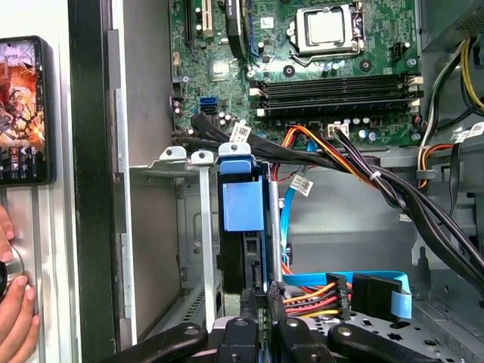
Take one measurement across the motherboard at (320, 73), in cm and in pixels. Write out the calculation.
True size ≈ 24.3 cm
Edges: (172, 73), (418, 73)
Size in pixels = 418 − 172 = 246 px
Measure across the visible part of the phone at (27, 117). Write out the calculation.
True size ≈ 16.6 cm
Edges: (27, 37), (27, 184)
Size in pixels = 184 − 37 = 147 px
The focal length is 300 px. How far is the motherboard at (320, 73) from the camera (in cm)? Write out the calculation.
Distance = focal length × true size ÷ size in pixels = 300 × 24.3 ÷ 246 = 29.6 cm
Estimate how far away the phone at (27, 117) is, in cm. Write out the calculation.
Distance = focal length × true size ÷ size in pixels = 300 × 16.6 ÷ 147 = 33.9 cm
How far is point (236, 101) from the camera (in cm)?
30.3
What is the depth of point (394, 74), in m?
0.28
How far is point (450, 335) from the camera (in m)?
0.20
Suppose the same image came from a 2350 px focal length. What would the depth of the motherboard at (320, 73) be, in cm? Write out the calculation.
Distance = focal length × true size ÷ size in pixels = 2350 × 24.3 ÷ 246 = 232.1 cm
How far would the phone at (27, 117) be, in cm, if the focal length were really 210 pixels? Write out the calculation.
Distance = focal length × true size ÷ size in pixels = 210 × 16.6 ÷ 147 = 23.7 cm
